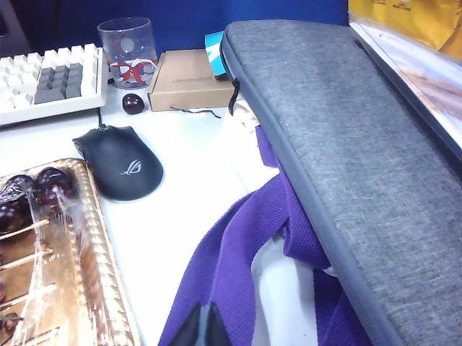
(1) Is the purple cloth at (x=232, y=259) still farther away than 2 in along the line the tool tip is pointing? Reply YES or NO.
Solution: YES
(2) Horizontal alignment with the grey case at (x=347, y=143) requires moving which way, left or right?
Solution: right
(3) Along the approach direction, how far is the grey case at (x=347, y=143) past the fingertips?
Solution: ~5.4 in
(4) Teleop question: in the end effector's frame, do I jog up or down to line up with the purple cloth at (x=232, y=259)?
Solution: down
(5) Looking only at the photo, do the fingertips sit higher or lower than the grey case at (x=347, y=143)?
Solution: lower
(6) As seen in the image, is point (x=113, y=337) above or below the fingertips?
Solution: below
